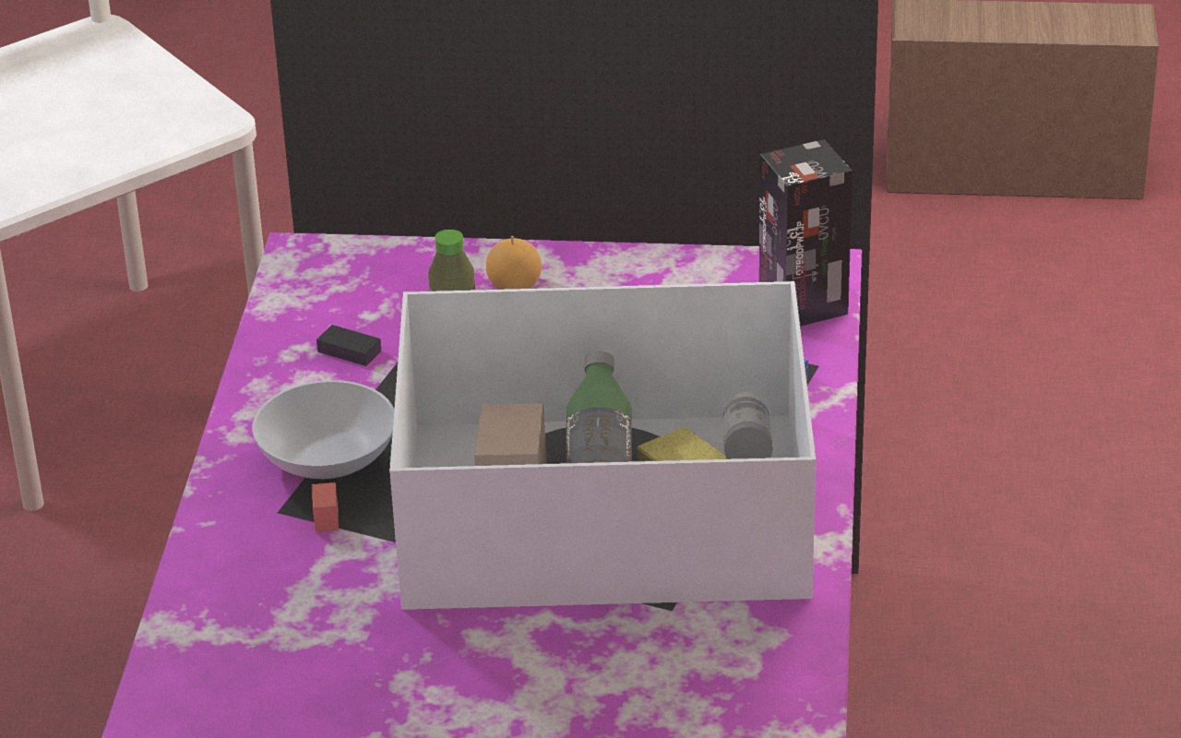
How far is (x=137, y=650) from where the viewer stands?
2.81 meters

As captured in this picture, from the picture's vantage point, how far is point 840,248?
125.20 inches

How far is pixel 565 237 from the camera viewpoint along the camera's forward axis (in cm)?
356.9

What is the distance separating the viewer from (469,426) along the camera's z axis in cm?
308.1

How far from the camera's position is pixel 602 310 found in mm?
3002

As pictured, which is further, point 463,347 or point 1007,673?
point 1007,673

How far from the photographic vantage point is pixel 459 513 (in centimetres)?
277.8

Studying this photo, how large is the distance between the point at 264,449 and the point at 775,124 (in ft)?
2.65

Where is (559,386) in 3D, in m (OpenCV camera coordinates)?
(-0.032, 0.018, 3.057)

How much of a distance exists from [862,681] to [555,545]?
0.96 meters

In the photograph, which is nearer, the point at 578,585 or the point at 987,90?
the point at 578,585

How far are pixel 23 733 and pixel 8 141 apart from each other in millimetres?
804

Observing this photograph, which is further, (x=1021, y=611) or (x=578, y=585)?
(x=1021, y=611)

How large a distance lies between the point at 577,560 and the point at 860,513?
102.8 centimetres

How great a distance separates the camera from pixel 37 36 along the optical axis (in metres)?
4.12

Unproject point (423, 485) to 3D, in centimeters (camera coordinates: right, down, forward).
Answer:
(-15.8, 11.0, 275.8)

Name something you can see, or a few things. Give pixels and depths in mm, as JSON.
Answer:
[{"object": "box", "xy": [807, 227], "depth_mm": 3147}, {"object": "bottle", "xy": [746, 428], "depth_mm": 2893}]

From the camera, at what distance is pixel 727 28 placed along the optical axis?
3.38 m
